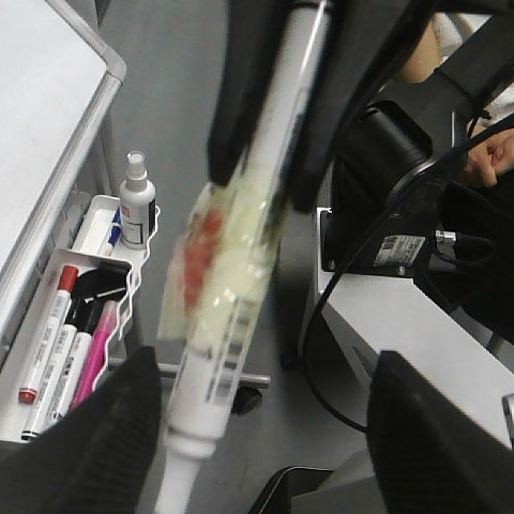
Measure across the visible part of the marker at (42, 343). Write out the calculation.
Actual size ≈ 14.5 cm
Edges: (21, 401), (72, 266)
Size in the image = √((72 - 21)² + (401 - 266)²) = 144 px
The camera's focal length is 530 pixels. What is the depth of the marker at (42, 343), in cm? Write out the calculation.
Distance = focal length · actual size / size in the image = 530 · 14.5 / 144 = 53.4 cm
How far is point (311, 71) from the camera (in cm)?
11.4
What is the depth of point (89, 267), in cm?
57.0
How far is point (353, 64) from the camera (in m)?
0.115
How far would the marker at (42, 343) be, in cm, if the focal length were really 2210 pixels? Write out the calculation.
Distance = focal length · actual size / size in the image = 2210 · 14.5 / 144 = 222.5 cm
